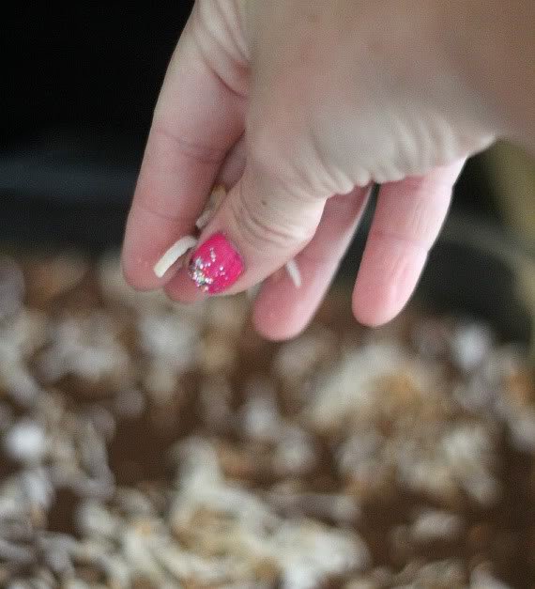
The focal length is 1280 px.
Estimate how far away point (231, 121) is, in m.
0.303
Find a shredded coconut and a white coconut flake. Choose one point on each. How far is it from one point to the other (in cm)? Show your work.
Shredded coconut: at (174, 255), depth ~ 31.2 cm
White coconut flake: at (211, 206), depth ~ 31.4 cm
Offset in the image plane ~ 1.5 cm
Depth offset = 31.4 - 31.2 = 0.2 cm
Distance = sqrt(offset in the image plane**2 + depth offset**2) = sqrt(1.5**2 + 0.2**2) = 1.5 cm
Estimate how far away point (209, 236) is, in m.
0.287
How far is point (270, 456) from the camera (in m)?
0.393
